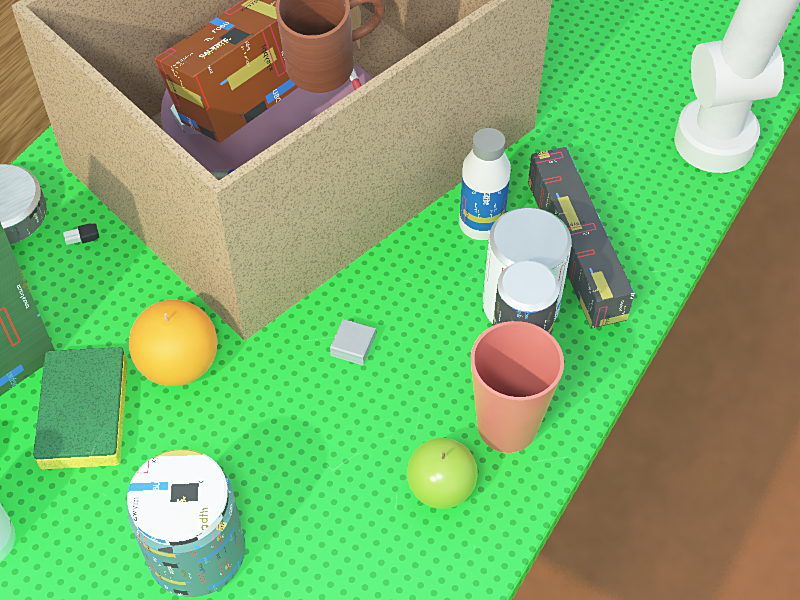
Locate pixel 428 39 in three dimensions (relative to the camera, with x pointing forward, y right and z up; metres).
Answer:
(1.372, 0.032, 0.289)

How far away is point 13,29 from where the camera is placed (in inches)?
64.02

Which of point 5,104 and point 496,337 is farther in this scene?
point 5,104

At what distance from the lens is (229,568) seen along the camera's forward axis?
3.334ft

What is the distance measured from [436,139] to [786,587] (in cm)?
101.7

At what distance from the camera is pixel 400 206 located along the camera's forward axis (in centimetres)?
122.8

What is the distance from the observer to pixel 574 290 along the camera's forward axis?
1208mm

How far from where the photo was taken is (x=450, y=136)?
121.1 centimetres

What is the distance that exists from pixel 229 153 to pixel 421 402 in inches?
12.68

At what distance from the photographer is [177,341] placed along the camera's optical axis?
43.10 inches

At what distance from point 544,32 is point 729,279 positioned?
41.68 inches

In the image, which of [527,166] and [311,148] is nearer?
[311,148]

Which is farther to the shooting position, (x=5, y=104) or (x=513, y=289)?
(x=5, y=104)

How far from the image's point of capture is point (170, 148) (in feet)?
3.354

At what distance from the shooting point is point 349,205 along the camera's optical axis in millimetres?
1156

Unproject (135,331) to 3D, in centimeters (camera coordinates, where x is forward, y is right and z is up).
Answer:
(110.8, -23.7, -2.8)

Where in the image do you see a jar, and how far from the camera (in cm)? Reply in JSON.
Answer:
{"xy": [186, 522], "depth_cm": 94.4}

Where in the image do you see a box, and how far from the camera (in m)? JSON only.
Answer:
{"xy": [227, 70], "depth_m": 1.138}

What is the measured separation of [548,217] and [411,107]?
160 mm
